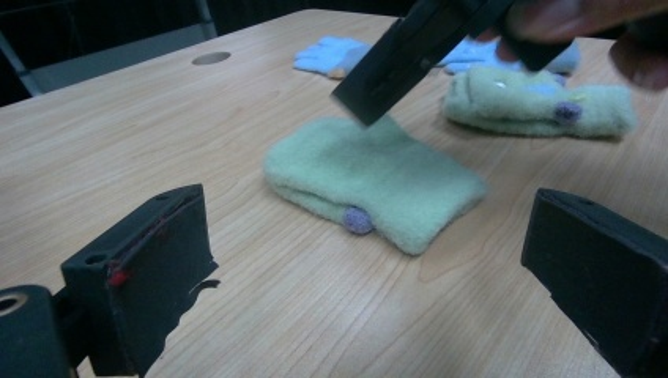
the spot at pixel [359, 191] distance to camera ... 17.3 cm
camera distance the spot at pixel [79, 90] minus the spot at pixel [219, 139] ... 13.0 cm
closest between the spot at pixel [371, 290] and the spot at pixel [92, 128] ... the spot at pixel [371, 290]
the spot at pixel [326, 192] distance to camera ... 17.9 cm
depth of the spot at pixel [267, 235] ... 18.1 cm
d(the spot at pixel [267, 235], the spot at pixel [219, 139]) ... 12.0 cm
est. distance the spot at pixel [326, 192] to the spot at pixel [371, 290] ... 5.5 cm
the spot at pixel [79, 90] ↔ the spot at pixel [92, 128] distance ... 13.2 cm
